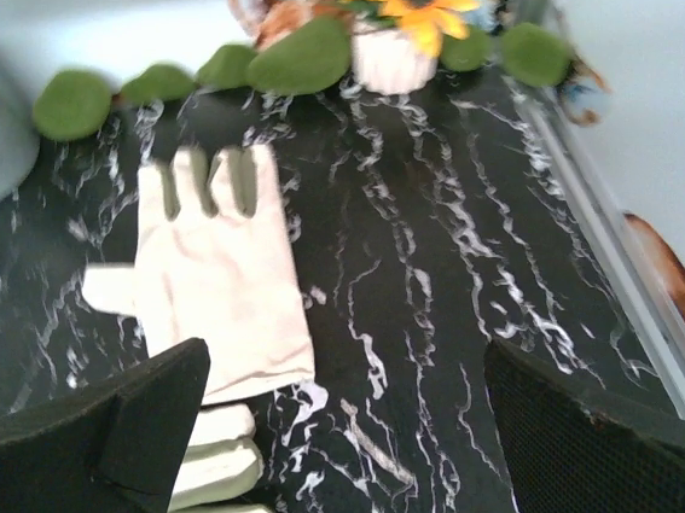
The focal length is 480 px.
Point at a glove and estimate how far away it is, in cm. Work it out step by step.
Pixel: (213, 278)
Opposite edges: (85, 299), (291, 258)
Size in pixels = sqrt((291 - 85)^2 + (299 - 258)^2) = 210 px
Real size ≈ 17.7 cm
Distance = focal length * real size / size in pixels = 480 * 17.7 / 210 = 40.5 cm
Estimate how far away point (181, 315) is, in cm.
37.6
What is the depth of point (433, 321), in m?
0.378
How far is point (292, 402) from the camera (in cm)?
35.4
